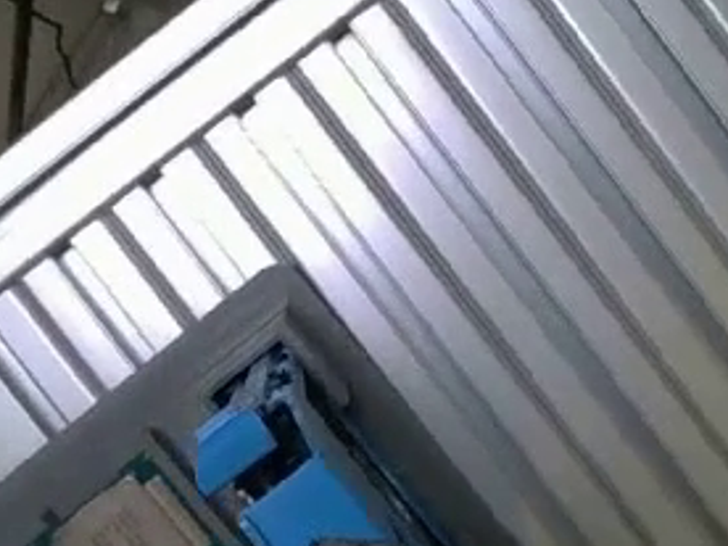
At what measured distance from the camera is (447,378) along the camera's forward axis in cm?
35.6

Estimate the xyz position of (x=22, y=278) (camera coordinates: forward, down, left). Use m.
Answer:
(0.348, 0.002, 0.117)

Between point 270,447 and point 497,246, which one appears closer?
point 270,447

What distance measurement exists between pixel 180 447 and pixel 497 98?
157mm

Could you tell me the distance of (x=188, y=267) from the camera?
13.77 inches

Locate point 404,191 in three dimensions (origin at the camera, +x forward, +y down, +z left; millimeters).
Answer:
(351, -27, -13)

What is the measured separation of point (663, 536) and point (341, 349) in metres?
0.128

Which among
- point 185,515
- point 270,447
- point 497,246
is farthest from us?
point 497,246

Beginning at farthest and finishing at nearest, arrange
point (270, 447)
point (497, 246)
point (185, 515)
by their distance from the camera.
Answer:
point (497, 246) > point (185, 515) > point (270, 447)

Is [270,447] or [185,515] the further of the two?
[185,515]

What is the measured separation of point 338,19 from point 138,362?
5.27 inches

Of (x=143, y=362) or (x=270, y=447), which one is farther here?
(x=143, y=362)

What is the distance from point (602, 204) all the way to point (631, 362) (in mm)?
54

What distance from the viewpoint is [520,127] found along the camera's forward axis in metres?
0.352

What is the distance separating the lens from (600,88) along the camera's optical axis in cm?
35.4

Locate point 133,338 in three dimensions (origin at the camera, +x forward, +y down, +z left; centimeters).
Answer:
(35.0, 2.3, 7.9)

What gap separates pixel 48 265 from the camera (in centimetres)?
34.8

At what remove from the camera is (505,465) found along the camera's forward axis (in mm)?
357

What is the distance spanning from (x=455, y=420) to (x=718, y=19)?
15.9cm

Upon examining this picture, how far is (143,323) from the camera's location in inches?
13.76

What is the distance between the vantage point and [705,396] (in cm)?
35.8

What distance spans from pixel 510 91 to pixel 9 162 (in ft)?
0.558

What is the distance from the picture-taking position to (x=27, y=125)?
1146 millimetres
